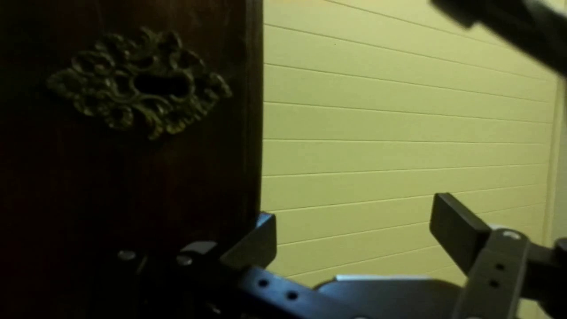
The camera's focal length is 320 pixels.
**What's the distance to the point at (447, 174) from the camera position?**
Depth: 100.4 centimeters.

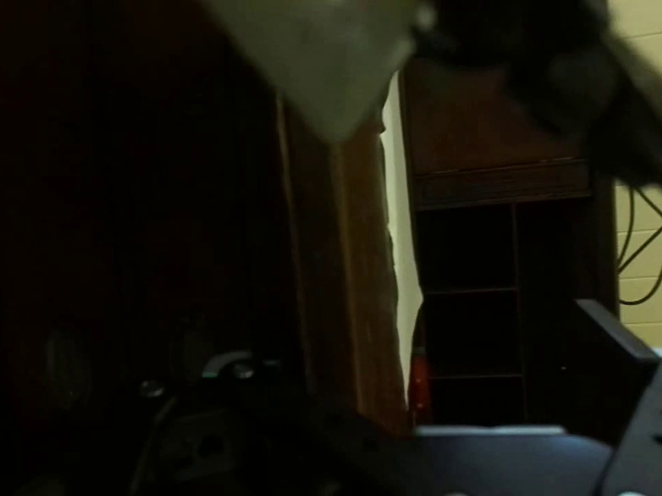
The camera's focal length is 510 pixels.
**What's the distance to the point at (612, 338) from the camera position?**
Depth: 13.2 centimeters.

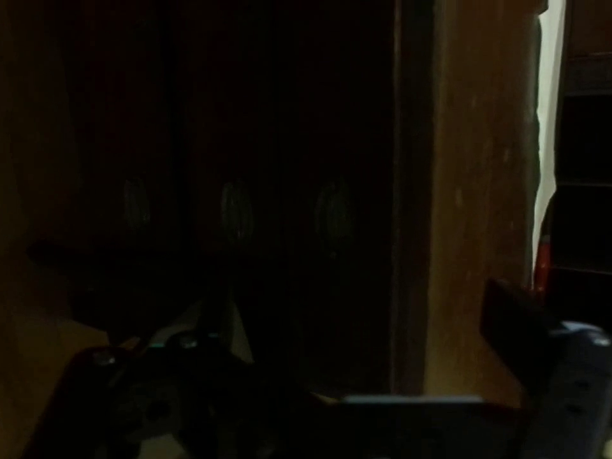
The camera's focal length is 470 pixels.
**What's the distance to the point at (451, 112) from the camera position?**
Depth: 17.8 centimeters.

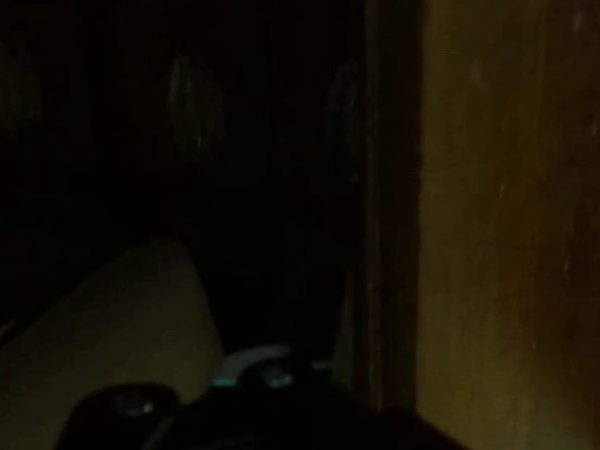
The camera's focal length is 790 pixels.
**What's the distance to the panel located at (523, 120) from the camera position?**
Depth: 26.0 centimeters.

